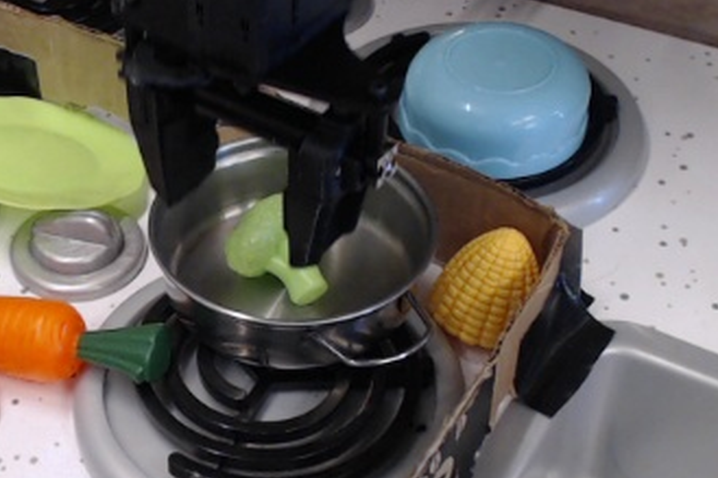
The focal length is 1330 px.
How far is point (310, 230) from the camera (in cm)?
39.8
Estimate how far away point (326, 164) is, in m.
0.377
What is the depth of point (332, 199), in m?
0.388
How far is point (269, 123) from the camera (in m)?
0.396
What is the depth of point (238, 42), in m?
0.376
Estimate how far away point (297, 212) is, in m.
0.397
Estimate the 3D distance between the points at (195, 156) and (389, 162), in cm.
8.2
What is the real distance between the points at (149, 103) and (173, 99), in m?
0.010
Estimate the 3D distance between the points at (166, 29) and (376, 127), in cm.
7.2
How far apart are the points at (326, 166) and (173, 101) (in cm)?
6.6
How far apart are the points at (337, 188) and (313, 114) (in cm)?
2.4
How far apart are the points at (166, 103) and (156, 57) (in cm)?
1.5
